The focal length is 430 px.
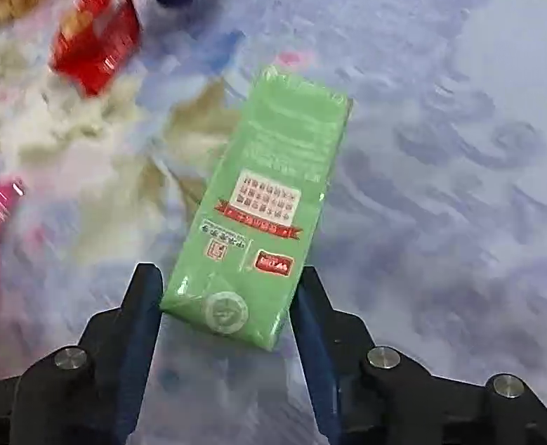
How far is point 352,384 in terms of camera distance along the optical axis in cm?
8.1

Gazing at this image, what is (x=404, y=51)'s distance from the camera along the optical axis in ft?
0.631

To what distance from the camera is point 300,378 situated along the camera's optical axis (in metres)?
0.137

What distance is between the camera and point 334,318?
103mm

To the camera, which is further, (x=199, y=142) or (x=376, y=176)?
(x=199, y=142)

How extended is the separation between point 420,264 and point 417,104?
0.230 ft

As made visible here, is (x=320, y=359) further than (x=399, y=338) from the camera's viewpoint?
No

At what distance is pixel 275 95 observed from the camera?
12.2 centimetres

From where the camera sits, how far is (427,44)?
0.626ft

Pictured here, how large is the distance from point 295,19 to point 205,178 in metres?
0.116

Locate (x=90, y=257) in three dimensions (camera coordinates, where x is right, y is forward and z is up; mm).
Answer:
(-79, 178, -17)

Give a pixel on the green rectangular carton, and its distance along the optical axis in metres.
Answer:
(269,202), 0.114 metres

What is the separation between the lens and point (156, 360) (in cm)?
15.0

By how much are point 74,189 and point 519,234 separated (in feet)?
0.648

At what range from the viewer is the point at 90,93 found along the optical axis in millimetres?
234

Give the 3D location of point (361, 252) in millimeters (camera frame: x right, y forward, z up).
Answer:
(31, 151, -11)

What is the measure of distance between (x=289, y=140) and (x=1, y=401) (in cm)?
9.6

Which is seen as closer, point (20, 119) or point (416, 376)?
point (416, 376)
